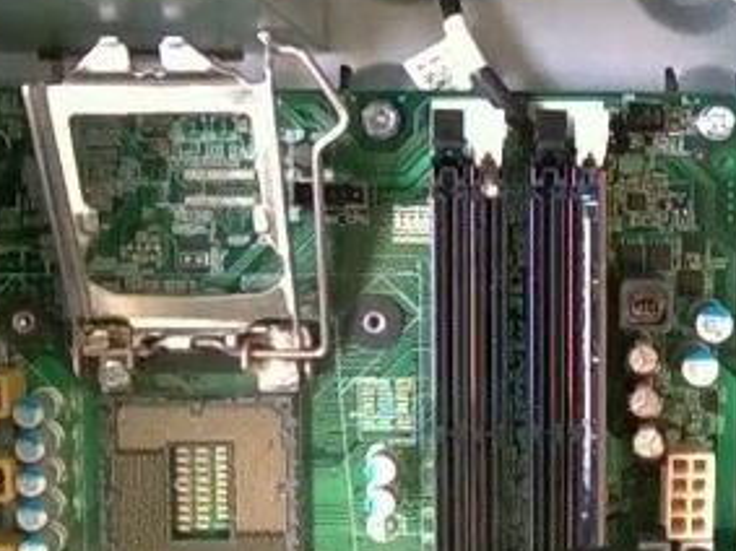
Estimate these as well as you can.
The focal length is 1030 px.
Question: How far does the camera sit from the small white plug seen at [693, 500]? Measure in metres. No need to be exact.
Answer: 0.21 m.

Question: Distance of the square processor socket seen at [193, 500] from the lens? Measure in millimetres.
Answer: 232 mm.

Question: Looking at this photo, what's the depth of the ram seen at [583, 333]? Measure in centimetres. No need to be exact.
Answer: 21 cm.

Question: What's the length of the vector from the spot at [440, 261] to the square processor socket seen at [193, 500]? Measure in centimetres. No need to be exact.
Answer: 8 cm.

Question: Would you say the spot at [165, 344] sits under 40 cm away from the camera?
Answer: Yes.

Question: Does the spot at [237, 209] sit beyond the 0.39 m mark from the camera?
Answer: No.

